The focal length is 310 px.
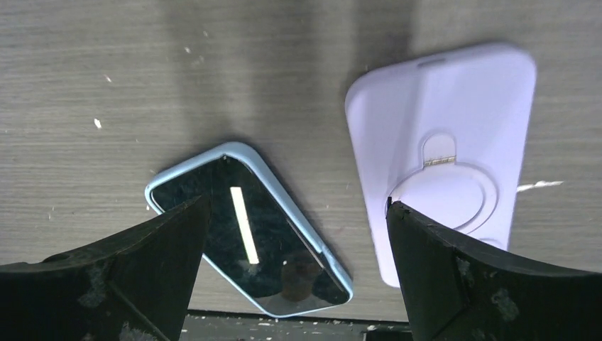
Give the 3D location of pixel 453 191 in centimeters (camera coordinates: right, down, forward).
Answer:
(7.8, 1.0, 15.9)

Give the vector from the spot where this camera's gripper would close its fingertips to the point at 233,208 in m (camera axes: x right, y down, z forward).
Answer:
(-0.037, 0.005, 0.030)

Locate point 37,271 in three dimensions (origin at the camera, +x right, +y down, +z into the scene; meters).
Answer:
(-0.050, 0.019, 0.057)

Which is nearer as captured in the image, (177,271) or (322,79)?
(177,271)

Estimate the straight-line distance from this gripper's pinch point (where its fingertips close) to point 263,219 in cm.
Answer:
4.1

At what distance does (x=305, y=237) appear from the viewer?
0.189 meters

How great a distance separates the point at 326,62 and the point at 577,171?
0.470 ft

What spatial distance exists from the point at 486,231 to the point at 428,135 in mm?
78

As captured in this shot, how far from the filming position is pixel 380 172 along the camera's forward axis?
6.15 inches

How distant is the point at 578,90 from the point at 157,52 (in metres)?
0.188

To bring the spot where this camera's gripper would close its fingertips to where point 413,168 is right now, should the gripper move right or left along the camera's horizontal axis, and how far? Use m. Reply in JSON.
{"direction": "right", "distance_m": 0.058}

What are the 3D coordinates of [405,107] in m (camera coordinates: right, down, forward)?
(0.045, -0.028, 0.134)

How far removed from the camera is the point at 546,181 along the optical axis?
16.4cm

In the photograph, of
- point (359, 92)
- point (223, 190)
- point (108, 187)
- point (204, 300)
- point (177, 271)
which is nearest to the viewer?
point (177, 271)

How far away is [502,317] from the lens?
6.4 cm

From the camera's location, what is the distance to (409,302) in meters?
0.118

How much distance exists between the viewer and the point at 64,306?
0.060 m

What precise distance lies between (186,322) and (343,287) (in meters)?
0.172

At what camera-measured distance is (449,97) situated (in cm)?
13.0

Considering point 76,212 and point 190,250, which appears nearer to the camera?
point 190,250

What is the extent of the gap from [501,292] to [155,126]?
0.534 ft

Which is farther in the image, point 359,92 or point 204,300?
point 204,300

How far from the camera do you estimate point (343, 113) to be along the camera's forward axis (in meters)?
0.149

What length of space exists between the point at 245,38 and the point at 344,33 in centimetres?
4.2

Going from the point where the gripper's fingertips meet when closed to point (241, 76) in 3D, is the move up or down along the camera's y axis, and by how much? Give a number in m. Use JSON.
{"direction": "up", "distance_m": 0.061}

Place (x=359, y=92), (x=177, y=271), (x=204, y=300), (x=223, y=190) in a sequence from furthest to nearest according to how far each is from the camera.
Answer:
(x=204, y=300) → (x=223, y=190) → (x=359, y=92) → (x=177, y=271)

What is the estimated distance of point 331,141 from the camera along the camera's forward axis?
159 mm
